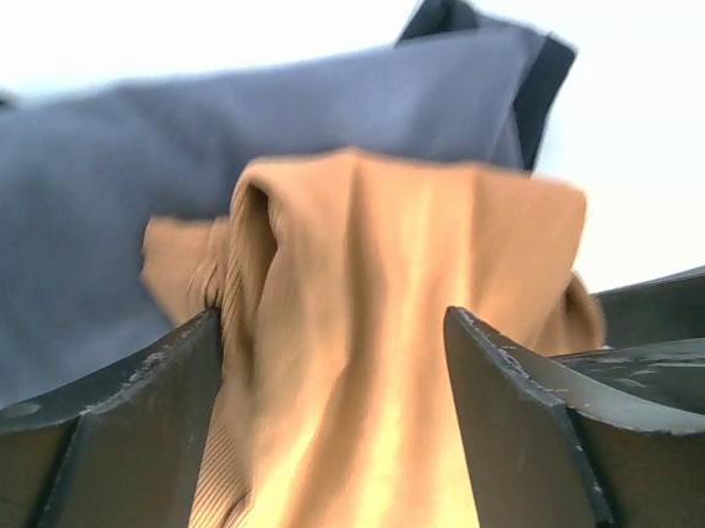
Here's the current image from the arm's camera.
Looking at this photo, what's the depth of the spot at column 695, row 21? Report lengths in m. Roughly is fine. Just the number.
0.29

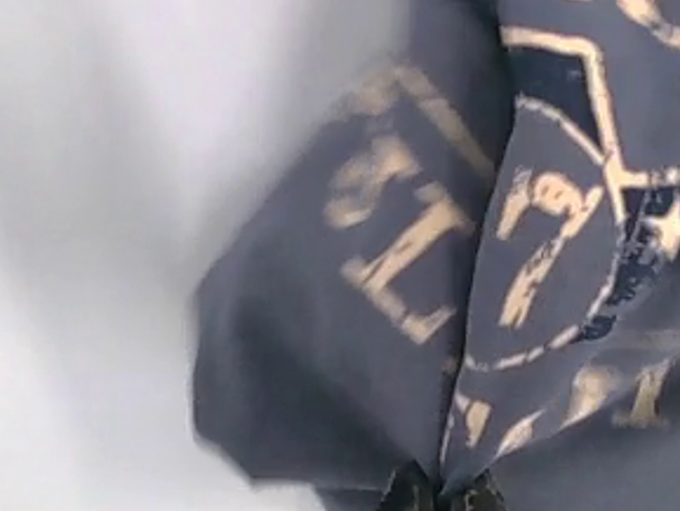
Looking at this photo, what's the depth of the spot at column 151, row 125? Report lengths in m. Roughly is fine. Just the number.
0.16

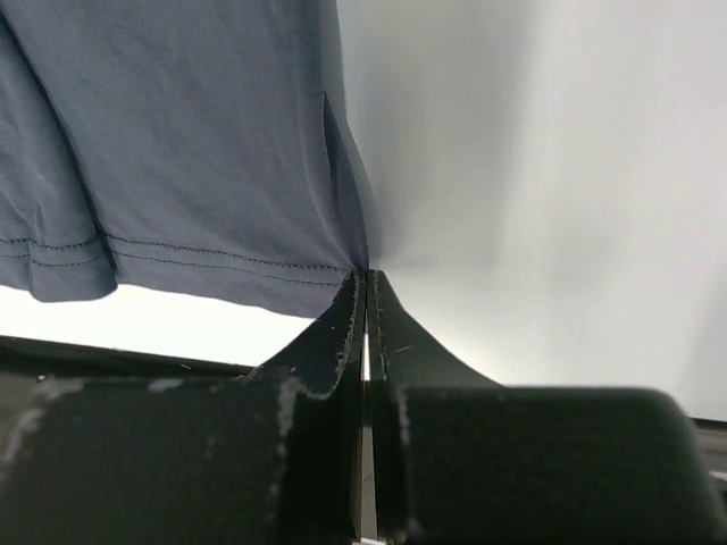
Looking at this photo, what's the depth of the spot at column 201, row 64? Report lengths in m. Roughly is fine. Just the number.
0.13

